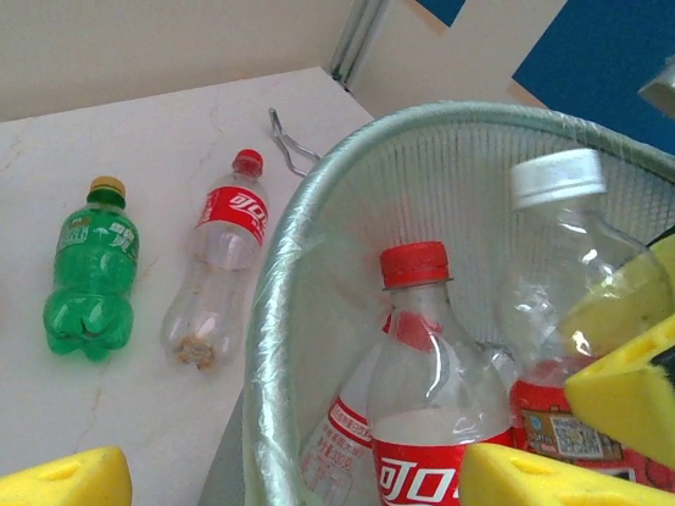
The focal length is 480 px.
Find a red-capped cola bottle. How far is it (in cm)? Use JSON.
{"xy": [427, 410], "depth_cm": 19.9}
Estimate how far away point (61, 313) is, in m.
0.325
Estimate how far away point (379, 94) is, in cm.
75.6
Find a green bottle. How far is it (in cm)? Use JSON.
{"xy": [90, 281], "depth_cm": 34.0}
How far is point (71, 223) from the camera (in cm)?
36.6
